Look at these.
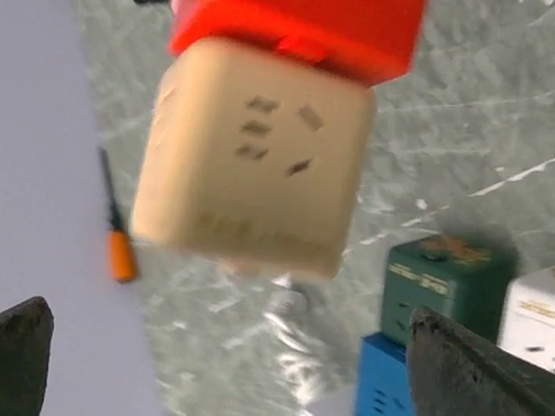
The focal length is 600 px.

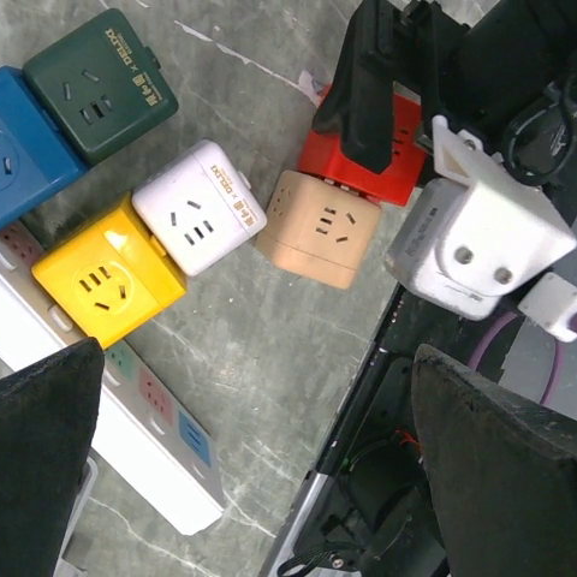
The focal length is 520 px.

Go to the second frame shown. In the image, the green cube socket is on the left.
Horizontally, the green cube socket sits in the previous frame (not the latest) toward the right.
